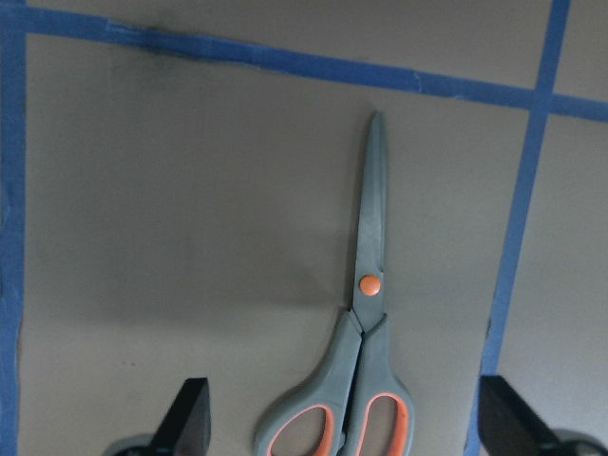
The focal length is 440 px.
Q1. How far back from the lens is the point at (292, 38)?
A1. 19.4 centimeters

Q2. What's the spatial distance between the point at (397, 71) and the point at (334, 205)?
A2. 6.8 centimeters

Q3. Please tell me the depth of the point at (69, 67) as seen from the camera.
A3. 18.2 centimeters

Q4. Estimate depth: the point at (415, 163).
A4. 21.2 centimeters

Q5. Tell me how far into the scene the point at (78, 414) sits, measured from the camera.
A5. 20.8 centimeters

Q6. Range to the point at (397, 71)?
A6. 20.3 centimeters

